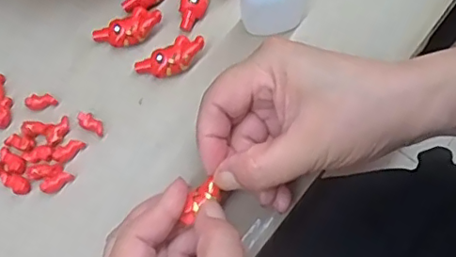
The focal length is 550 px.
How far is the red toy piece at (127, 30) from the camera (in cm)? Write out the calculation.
Edges: (94, 41), (160, 11)
True size ≈ 4.3 cm
Apparent size = √((160 - 94)² + (41 - 11)²) = 72 px
Depth = focal length · true size / apparent size = 550 · 4.3 / 72 = 32.8 cm
